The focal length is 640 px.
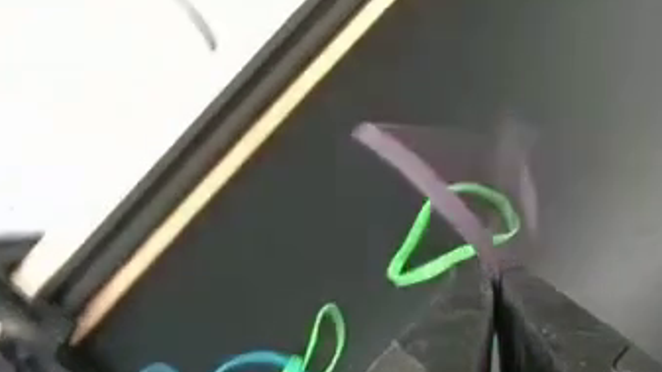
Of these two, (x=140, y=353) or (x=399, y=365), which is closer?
(x=399, y=365)

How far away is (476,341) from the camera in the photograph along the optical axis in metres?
0.073

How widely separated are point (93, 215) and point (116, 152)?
40 millimetres

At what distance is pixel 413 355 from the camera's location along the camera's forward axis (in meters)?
0.071

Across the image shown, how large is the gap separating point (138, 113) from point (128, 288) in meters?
0.095

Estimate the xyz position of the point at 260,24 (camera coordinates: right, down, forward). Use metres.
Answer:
(-0.034, -0.080, 0.324)

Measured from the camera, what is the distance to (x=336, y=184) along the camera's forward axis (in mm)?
334

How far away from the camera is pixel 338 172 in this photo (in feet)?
1.094

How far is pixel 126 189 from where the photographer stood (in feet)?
1.121

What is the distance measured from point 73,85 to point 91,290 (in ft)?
0.371

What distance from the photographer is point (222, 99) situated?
1.079ft

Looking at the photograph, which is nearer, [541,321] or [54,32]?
[541,321]

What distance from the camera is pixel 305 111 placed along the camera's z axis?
0.336 meters

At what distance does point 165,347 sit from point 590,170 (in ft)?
0.791

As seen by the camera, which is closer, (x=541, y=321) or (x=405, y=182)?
(x=541, y=321)

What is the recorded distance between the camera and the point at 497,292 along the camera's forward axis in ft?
0.298

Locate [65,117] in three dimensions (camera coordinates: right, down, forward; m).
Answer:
(-0.144, -0.038, 0.378)
